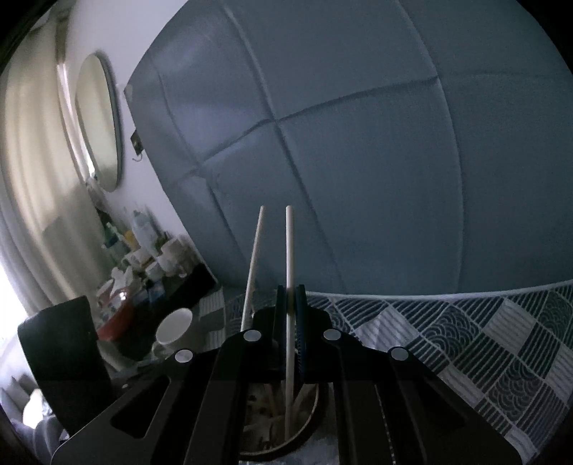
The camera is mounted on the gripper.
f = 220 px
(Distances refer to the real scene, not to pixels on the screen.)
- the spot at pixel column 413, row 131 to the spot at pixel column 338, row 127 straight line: 8.6 centimetres
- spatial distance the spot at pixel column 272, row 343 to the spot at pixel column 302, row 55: 27.7 centimetres
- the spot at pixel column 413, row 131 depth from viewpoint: 18.5 centimetres
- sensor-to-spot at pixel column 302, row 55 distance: 19.0 centimetres
